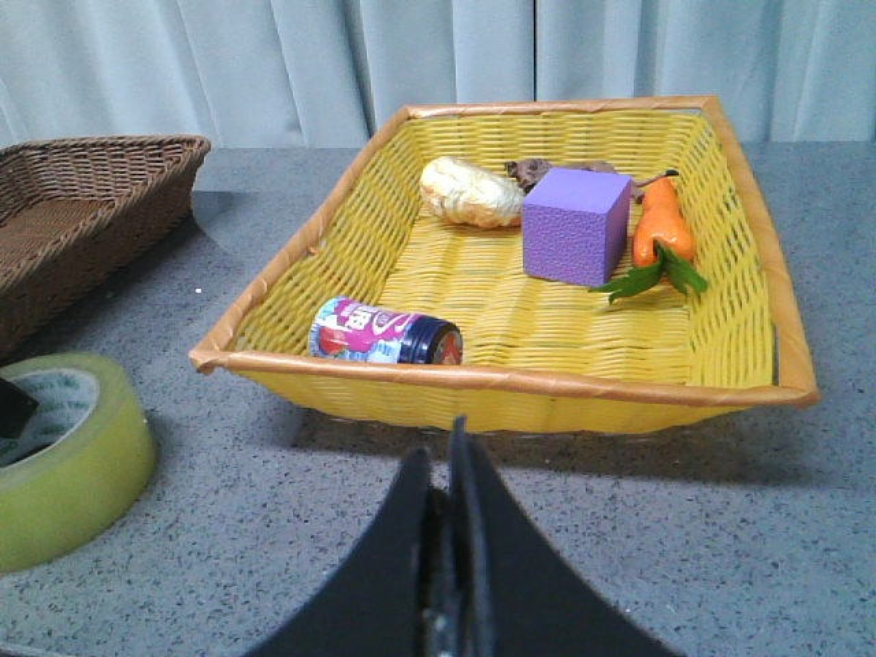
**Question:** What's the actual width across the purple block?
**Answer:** I'd say 0.075 metres.

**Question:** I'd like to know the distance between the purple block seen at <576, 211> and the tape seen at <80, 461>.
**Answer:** About 0.320 metres apart.

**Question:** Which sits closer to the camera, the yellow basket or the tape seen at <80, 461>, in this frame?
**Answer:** It looks like the tape is nearer.

